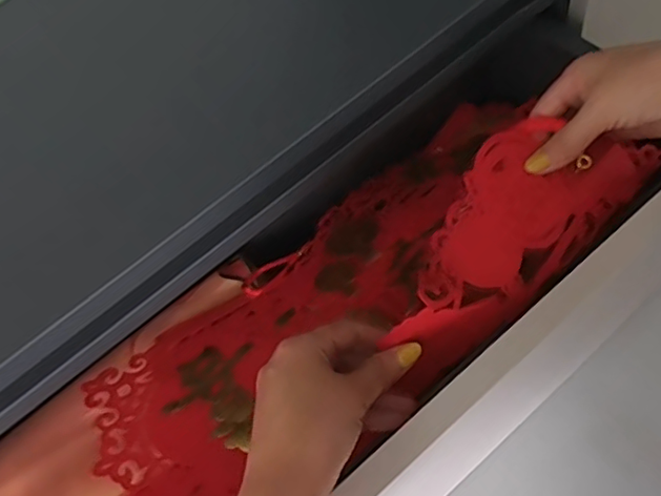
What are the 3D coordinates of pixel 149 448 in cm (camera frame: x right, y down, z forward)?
(-12.1, 13.5, 40.9)

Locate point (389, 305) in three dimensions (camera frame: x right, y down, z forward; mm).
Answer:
(46, 44, 457)

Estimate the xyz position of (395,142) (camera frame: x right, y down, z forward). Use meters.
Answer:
(0.068, -0.110, 0.618)

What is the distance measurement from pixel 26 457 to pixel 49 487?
35mm

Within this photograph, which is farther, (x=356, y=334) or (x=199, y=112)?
(x=199, y=112)

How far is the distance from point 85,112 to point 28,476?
46.5 centimetres

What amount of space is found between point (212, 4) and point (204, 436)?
0.539 metres

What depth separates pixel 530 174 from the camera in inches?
14.92

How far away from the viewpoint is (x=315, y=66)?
0.777m

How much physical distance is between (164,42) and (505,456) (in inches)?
33.76

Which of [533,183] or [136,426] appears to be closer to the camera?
[533,183]

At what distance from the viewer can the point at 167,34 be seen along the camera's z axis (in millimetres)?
742

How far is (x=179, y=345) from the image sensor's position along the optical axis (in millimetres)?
460

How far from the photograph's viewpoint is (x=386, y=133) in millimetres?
611

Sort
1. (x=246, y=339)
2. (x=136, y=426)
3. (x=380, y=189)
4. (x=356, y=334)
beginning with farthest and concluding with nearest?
1. (x=380, y=189)
2. (x=246, y=339)
3. (x=136, y=426)
4. (x=356, y=334)

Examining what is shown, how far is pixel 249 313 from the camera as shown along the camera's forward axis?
1.558 ft

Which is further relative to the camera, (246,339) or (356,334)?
(246,339)

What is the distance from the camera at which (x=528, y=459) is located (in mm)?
1026

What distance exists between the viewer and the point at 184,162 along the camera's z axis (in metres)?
0.803

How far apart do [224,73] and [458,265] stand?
517mm

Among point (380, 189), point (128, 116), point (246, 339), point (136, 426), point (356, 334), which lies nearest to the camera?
point (356, 334)

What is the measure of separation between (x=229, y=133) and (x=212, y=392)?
1.474 feet

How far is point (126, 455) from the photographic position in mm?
406
